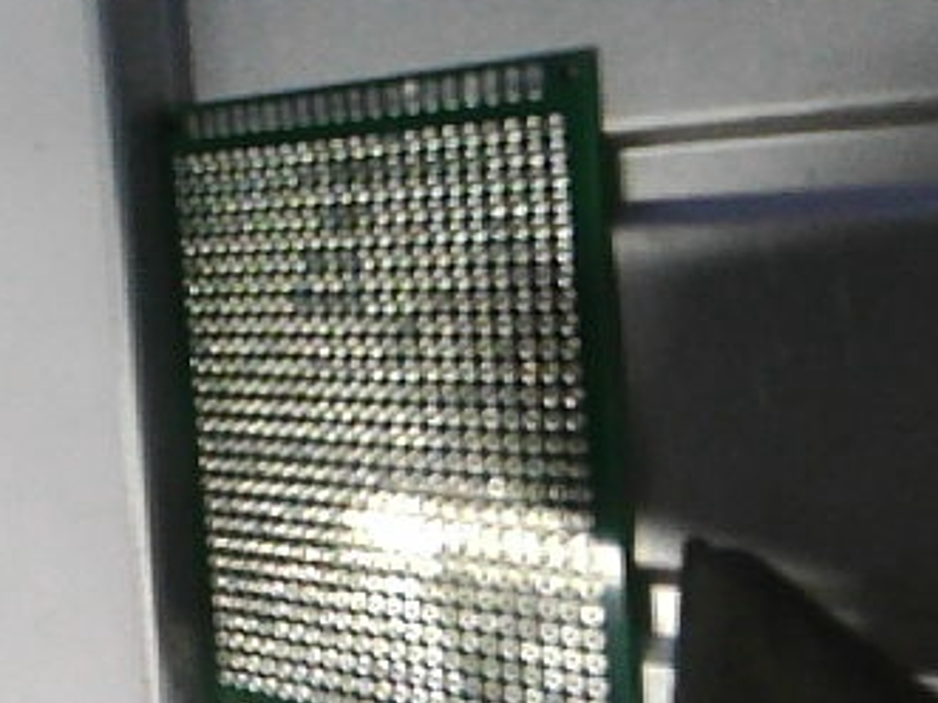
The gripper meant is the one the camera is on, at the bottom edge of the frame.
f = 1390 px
Operator: Gripper vs the circuit board at (403, 333) in the camera picture: move up or move down to point straight at it?
Robot: Up.
Operator: My fingers vs the circuit board at (403, 333): how far apart, left to right? A rough figure will do. Spell it out.
Robot: Right eight millimetres.
